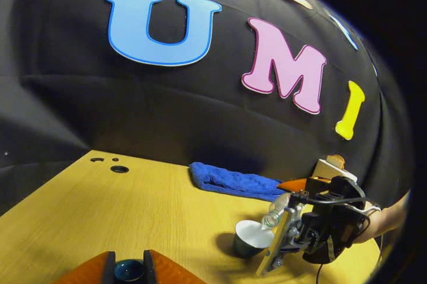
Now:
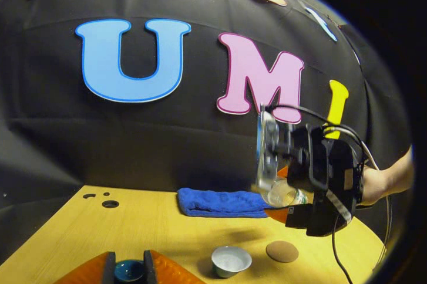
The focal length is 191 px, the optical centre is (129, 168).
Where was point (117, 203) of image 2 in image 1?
[126, 169]
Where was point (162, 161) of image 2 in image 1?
[179, 130]
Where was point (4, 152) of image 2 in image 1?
[13, 108]
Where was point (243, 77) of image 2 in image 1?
[269, 59]
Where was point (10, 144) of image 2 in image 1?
[20, 101]
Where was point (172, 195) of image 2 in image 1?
[184, 168]
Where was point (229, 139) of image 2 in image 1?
[250, 116]
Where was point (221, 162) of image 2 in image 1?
[239, 139]
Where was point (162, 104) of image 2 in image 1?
[187, 71]
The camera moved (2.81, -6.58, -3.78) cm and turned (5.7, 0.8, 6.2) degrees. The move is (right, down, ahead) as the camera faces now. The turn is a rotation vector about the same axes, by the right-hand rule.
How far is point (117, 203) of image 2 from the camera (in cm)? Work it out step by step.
Match in image 1: (126, 169)
Lens distortion: too large to triangulate
Estimated depth ~ 62.7 cm
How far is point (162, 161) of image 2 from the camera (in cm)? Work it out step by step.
Match in image 1: (179, 130)
Lens distortion: too large to triangulate
Estimated depth ~ 63.4 cm
